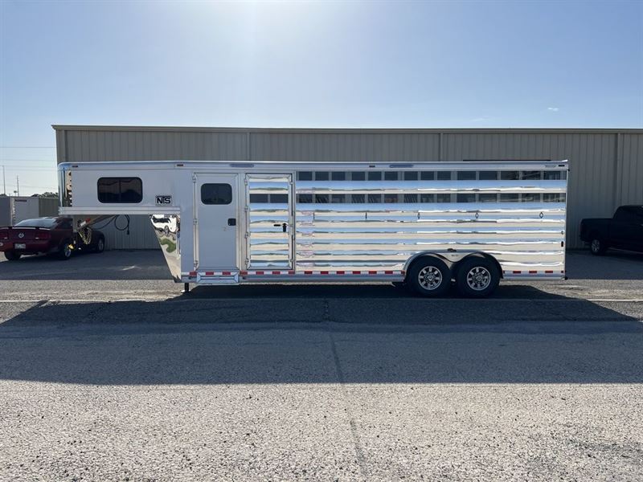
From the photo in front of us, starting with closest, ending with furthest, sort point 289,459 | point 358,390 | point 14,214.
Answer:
1. point 289,459
2. point 358,390
3. point 14,214

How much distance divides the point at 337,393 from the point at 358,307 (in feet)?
13.3

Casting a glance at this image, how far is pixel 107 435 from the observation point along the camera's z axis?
3.94m

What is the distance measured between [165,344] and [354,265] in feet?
13.7

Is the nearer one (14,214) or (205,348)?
(205,348)

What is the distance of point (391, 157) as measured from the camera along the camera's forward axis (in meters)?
19.1

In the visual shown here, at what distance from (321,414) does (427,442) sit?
0.97 m

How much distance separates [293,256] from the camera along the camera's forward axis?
9.57m

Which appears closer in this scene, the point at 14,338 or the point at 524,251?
the point at 14,338

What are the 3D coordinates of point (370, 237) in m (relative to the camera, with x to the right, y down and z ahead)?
(0.95, -0.07, 9.52)

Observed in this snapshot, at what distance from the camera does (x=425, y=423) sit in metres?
4.18

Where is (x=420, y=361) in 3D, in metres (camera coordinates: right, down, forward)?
(1.19, 1.45, 5.85)

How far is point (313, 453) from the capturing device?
144 inches

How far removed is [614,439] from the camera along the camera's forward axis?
3887mm

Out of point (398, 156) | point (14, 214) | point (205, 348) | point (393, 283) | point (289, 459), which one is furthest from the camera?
point (14, 214)

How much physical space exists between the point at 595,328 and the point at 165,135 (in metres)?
16.5

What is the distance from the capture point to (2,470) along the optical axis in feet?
11.2

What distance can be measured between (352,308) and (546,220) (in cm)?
423

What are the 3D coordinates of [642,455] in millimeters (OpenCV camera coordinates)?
(2386, 1597, 3615)

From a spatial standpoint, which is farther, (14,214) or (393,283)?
(14,214)

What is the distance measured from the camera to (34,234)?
16.0 m

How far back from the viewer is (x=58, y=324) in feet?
25.3

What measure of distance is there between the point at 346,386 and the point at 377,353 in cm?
120
